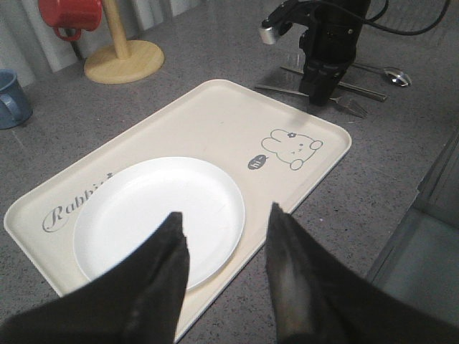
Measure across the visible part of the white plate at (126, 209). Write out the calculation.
Real span ≈ 18.0 cm
Opposite edges: (79, 213), (242, 227)
Span in the image = √((242 - 79)² + (227 - 213)²) = 164 px
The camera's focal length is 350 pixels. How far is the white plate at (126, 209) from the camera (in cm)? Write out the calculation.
Distance = focal length × real span / span in the image = 350 × 18.0 / 164 = 38.4 cm
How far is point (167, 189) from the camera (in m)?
0.428
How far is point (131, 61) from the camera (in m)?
0.663
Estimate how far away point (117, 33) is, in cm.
63.5
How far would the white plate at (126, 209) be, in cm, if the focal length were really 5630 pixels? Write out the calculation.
Distance = focal length × real span / span in the image = 5630 × 18.0 / 164 = 617.9 cm
